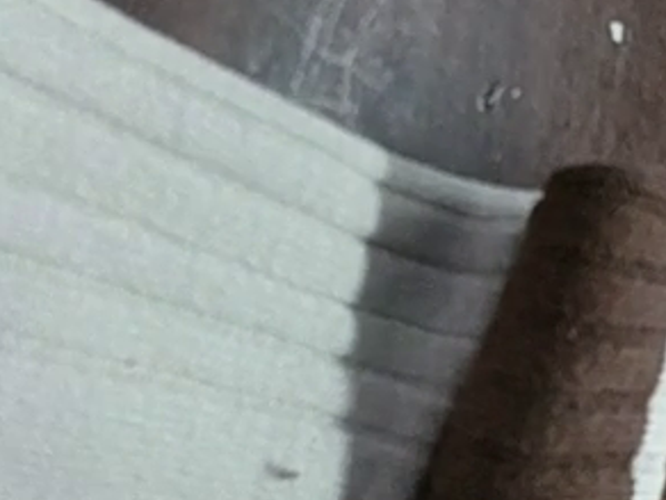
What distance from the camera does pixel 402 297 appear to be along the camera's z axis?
8.3 cm

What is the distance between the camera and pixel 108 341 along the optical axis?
66 millimetres

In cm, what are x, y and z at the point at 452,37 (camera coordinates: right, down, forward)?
(1.3, -2.5, 8.7)

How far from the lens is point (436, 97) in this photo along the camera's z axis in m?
0.087

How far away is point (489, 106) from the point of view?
0.091 meters

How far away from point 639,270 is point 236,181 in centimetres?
4.1

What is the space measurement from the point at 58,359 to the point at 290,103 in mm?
33

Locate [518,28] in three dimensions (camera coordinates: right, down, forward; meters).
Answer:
(0.023, -0.028, 0.093)

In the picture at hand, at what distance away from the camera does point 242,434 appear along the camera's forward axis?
0.241 feet

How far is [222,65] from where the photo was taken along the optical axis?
0.236 feet

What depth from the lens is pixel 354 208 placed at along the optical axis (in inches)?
3.15

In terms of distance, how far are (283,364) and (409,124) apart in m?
0.030

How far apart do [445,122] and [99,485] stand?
0.178ft

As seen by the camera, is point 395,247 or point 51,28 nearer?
point 51,28

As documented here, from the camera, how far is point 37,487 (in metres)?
0.063

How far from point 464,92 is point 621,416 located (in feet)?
0.136

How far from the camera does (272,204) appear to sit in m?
0.075

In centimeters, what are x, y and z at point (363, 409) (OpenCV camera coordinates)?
(0.3, 1.7, 8.0)

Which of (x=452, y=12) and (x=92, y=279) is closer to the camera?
(x=92, y=279)

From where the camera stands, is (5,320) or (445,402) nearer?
(5,320)
